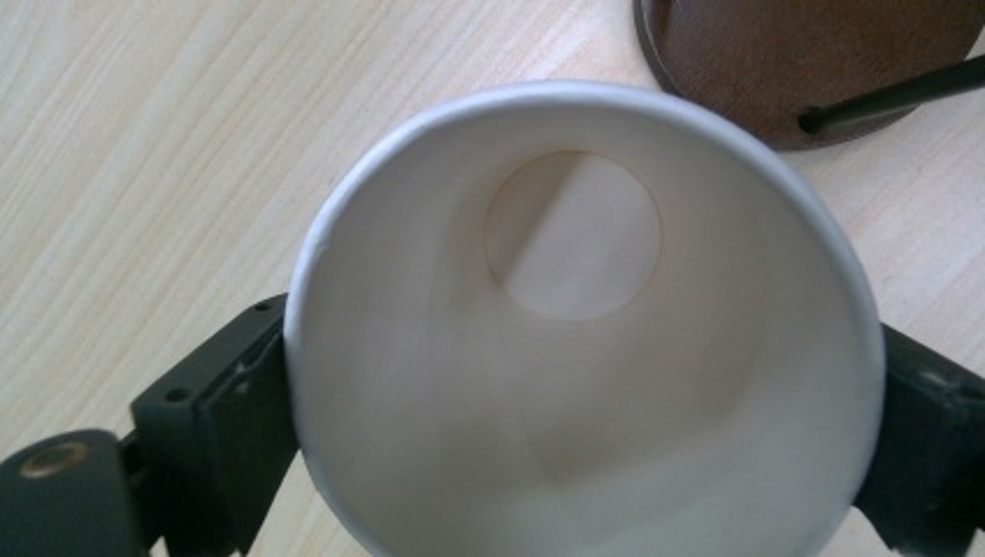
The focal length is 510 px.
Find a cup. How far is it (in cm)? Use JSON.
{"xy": [581, 337], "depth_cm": 15.9}
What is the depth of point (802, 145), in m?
0.16
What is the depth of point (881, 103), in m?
0.13
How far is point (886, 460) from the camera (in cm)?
6.3
